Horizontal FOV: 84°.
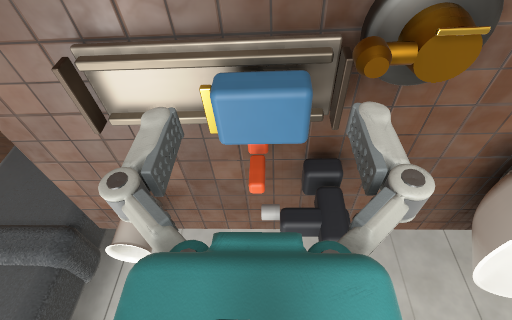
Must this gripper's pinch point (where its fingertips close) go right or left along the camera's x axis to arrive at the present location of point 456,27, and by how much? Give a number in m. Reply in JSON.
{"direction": "right", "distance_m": 0.153}

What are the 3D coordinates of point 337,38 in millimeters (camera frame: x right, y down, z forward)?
(79, -118, 276)

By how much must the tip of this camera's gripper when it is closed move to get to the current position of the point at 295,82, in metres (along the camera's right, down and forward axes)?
(0.033, -0.053, 0.138)

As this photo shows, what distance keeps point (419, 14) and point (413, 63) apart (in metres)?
0.043

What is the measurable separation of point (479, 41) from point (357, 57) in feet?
0.318

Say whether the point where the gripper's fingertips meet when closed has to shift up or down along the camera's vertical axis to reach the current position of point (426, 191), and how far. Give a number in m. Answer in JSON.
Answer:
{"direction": "down", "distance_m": 0.027}

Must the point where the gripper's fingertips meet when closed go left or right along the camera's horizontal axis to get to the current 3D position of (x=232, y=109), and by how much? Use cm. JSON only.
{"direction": "left", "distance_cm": 2.5}

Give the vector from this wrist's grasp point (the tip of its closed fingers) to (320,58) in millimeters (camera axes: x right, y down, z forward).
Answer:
(59, -80, 154)

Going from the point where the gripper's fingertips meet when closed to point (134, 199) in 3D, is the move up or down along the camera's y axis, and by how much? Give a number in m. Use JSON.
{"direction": "down", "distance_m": 0.030}

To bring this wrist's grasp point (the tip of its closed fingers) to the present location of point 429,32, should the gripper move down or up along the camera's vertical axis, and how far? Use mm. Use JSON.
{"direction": "up", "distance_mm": 88}

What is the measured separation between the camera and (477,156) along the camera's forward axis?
0.420 meters

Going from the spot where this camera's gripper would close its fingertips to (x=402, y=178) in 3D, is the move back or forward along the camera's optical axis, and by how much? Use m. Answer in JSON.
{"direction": "back", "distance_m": 0.034}

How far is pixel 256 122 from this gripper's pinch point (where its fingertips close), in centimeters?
15.8

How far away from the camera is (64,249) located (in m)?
1.083

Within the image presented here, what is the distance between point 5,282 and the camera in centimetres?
101.7

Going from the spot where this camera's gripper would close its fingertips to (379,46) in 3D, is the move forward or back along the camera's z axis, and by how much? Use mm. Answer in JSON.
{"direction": "forward", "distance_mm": 114}

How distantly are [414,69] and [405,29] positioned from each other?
3.8cm

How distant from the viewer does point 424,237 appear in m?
1.583

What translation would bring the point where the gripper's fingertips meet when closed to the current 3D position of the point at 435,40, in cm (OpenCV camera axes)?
(14.4, -8.0, 11.4)

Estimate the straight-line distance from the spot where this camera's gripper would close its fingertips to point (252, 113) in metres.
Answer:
0.151
